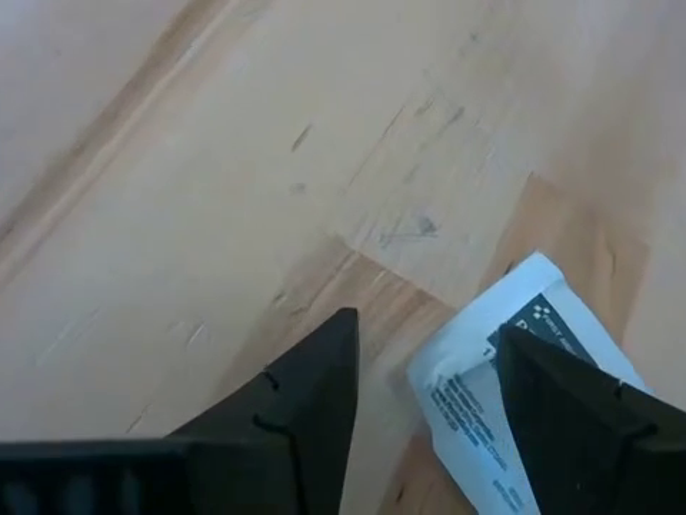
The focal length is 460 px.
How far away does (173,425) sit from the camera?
0.10m

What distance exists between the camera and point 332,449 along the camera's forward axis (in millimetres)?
85

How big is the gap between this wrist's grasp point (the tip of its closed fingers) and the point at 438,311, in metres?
0.008

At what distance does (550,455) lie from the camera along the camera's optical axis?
0.08 metres

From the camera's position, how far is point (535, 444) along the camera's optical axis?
82mm

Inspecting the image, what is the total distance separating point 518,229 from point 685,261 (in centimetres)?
5.3

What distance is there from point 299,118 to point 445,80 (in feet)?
0.14

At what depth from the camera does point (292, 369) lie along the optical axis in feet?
0.26

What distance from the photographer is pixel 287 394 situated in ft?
0.23

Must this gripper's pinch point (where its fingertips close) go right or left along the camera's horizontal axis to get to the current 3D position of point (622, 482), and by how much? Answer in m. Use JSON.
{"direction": "right", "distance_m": 0.016}

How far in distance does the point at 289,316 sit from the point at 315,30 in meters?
0.07

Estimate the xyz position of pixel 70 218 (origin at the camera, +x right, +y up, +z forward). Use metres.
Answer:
(-0.057, 0.008, 0.102)

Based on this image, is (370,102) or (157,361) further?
(370,102)

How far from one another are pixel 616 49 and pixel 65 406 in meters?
0.17

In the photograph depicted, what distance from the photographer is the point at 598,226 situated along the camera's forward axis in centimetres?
12.1

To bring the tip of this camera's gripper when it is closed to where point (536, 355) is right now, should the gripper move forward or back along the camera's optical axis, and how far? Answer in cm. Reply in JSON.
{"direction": "back", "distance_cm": 2.4}

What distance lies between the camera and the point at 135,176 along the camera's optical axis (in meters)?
0.11

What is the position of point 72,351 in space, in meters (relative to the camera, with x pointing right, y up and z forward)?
(-0.053, -0.019, 0.096)

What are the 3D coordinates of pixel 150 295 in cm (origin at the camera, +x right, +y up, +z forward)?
(-4.0, -0.8, 10.1)

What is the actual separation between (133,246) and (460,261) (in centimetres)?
7.4

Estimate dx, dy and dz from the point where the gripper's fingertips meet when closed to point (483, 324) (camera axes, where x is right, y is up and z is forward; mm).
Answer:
(14, 4, 1)

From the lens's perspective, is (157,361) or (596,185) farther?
(596,185)

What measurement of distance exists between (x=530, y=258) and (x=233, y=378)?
7.7 centimetres

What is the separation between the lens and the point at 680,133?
0.437 feet

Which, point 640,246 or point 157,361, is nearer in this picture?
point 157,361
